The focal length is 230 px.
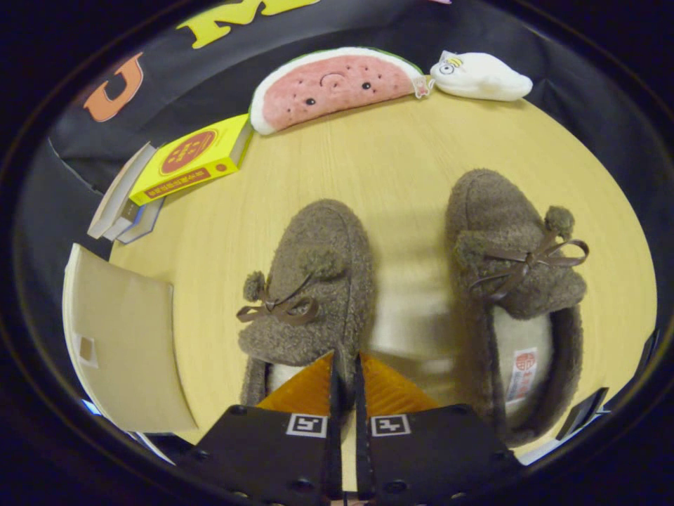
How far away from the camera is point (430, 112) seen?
280 millimetres

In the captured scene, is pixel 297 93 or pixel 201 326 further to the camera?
pixel 297 93

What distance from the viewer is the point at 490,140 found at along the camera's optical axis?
0.229 m

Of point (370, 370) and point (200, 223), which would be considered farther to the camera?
point (200, 223)

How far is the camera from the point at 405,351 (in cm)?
15.7

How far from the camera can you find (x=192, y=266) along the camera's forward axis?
0.262 metres

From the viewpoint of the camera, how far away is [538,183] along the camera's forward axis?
0.186 metres

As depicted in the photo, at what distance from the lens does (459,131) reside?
250 millimetres

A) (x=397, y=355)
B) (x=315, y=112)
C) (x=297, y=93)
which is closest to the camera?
(x=397, y=355)

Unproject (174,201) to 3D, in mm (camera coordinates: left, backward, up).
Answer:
(323, -347, 117)

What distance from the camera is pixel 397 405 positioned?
2.87 inches

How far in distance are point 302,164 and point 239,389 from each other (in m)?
0.323

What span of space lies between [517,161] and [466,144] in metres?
0.079

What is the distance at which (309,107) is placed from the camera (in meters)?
0.288

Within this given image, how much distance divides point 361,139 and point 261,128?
0.180 meters

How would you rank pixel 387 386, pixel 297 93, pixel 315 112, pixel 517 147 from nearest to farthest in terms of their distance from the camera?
pixel 387 386 < pixel 517 147 < pixel 297 93 < pixel 315 112

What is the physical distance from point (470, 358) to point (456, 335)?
27 millimetres

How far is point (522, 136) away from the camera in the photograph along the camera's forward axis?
215mm

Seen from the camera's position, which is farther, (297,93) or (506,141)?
(297,93)

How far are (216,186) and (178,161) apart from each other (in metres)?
0.131

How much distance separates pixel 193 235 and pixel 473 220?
1.134 ft

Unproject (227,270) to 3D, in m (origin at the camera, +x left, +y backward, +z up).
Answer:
(0.126, -0.239, -0.023)

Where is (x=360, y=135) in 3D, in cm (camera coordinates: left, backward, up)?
(-3.1, -28.9, 19.7)
